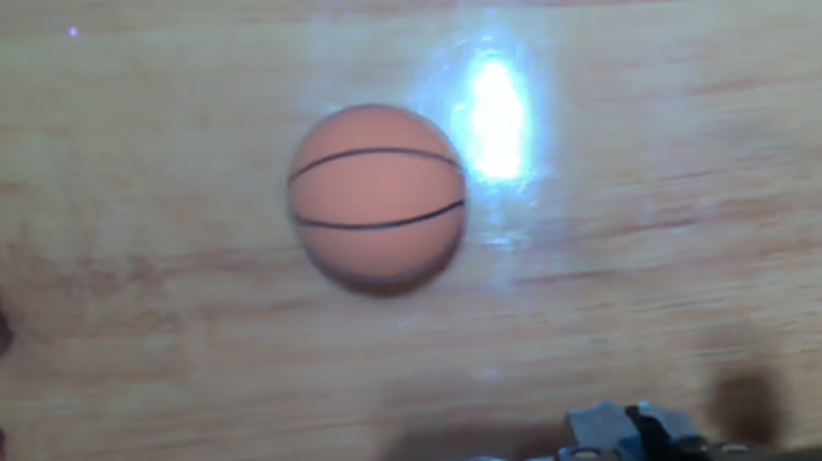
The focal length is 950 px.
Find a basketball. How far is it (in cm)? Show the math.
Location: (376, 187)
Edge pixels: (288, 193), (464, 193)
Apparent size = 464 - 288 = 176 px
Actual size ≈ 5.6 cm
Distance = focal length × actual size / apparent size = 950 × 5.6 / 176 = 30.2 cm
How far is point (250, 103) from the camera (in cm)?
34.9
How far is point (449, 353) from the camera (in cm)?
34.6
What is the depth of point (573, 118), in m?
0.35
